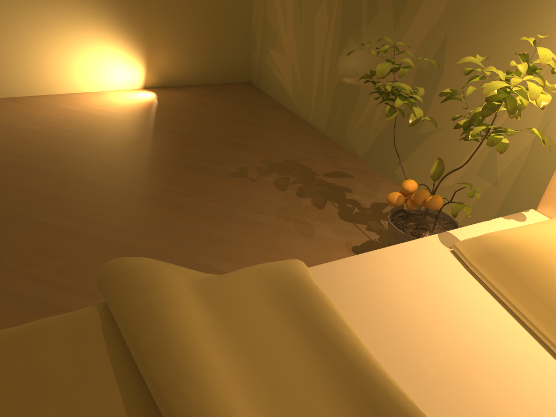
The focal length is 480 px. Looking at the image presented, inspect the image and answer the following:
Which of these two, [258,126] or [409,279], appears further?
[258,126]

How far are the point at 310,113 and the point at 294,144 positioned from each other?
40 centimetres

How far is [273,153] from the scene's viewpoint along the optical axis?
9.27 ft

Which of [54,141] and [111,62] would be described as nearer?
[54,141]

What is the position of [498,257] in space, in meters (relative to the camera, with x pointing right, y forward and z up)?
(0.57, 1.25, -0.13)

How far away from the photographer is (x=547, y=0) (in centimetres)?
171

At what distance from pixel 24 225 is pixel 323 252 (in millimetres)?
1251

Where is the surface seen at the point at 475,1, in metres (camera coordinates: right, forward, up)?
(0.81, 1.96, 0.84)

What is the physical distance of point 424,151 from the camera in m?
2.37

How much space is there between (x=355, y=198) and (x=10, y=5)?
2.49m

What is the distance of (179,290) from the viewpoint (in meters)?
1.04

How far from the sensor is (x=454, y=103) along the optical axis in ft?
7.06

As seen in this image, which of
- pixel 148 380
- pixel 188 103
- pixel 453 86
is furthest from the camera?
pixel 188 103

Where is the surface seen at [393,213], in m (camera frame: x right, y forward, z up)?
(0.45, 1.86, -0.02)

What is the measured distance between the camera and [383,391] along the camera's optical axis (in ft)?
2.78

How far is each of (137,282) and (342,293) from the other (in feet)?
1.61

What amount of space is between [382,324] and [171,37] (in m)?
3.09

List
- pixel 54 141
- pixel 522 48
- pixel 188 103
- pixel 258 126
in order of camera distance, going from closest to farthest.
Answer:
pixel 522 48
pixel 54 141
pixel 258 126
pixel 188 103

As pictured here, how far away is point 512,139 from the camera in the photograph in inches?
75.8

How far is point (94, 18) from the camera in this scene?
129 inches

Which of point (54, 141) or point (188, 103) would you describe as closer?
point (54, 141)

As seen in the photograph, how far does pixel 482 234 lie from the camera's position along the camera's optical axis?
53.1 inches

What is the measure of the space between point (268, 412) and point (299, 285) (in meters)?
0.32
